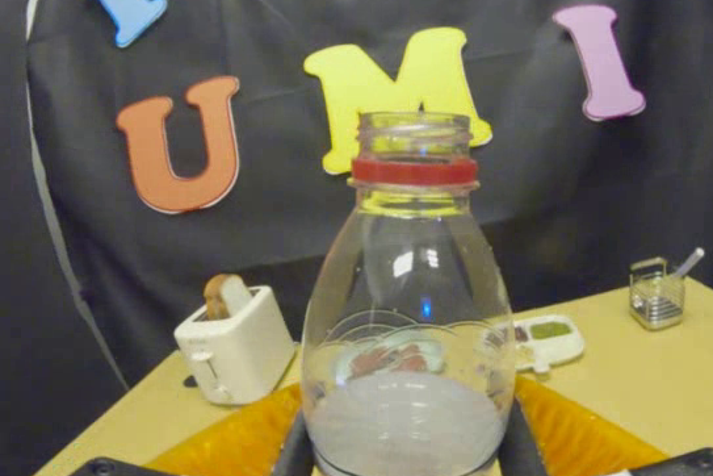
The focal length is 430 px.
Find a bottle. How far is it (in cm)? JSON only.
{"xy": [409, 370], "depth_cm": 9.4}
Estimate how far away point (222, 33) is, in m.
0.811
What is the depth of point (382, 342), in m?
0.095
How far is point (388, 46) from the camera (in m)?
0.819
